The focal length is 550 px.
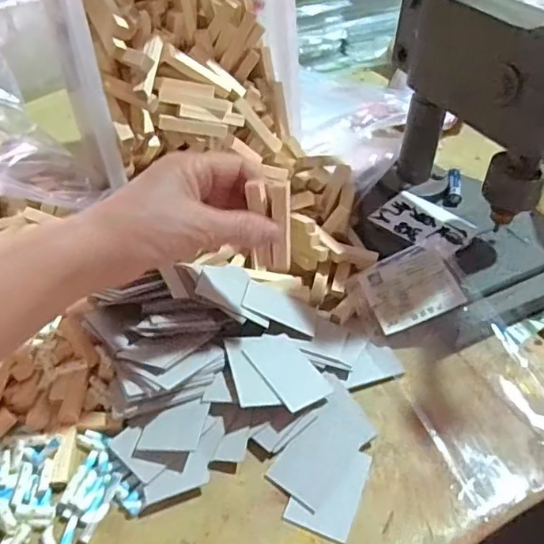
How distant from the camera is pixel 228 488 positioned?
354 millimetres

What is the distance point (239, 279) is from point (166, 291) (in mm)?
66

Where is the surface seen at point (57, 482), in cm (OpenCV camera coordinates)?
(-13.4, 13.1, 34.5)

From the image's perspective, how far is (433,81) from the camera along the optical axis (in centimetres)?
46.5

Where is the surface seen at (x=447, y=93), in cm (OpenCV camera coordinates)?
(14.5, -14.8, 45.9)

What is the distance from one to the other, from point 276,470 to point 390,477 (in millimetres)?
75

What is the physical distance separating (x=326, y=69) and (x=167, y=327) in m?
0.579

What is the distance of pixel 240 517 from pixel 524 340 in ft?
0.868

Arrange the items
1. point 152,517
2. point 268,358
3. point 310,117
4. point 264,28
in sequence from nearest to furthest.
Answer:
point 152,517 < point 268,358 < point 264,28 < point 310,117

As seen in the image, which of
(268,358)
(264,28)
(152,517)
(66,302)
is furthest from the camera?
(264,28)

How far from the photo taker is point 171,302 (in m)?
0.402

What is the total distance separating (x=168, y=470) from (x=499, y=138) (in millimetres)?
340

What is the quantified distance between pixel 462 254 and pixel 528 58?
15.7 centimetres

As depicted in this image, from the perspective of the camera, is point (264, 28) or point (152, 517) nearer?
point (152, 517)

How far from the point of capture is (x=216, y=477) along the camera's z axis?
0.357 m

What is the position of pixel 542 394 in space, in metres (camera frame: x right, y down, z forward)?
(0.198, 0.090, 0.407)

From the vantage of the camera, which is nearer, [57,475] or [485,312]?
[57,475]

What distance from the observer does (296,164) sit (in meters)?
0.533

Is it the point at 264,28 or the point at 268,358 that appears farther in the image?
the point at 264,28

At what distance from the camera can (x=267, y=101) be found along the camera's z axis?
533 mm

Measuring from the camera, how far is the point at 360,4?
81.1 centimetres

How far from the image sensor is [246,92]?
509 mm

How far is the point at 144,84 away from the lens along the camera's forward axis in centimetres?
42.7
